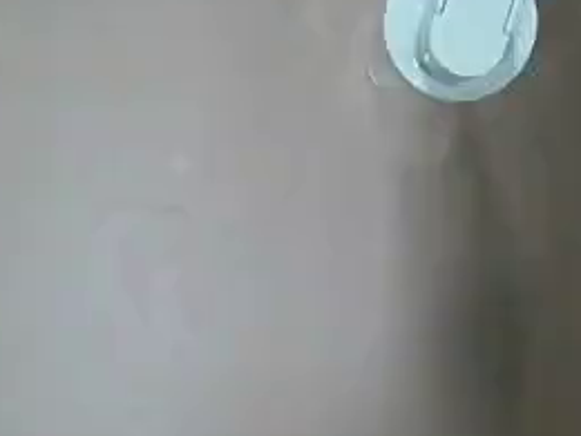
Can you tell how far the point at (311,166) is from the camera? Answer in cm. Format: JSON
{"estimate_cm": 57.9}

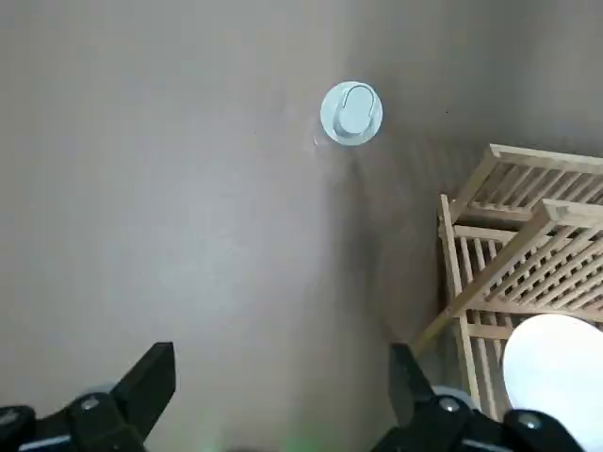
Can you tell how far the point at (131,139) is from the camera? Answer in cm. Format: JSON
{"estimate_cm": 56.6}

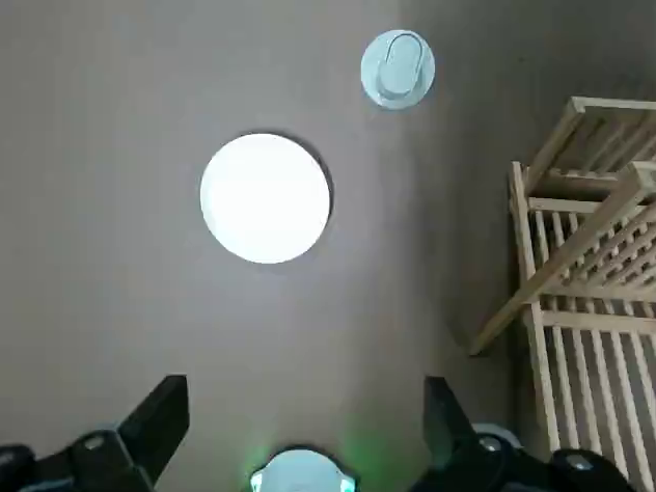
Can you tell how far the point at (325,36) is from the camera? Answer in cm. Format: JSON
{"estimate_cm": 52.7}

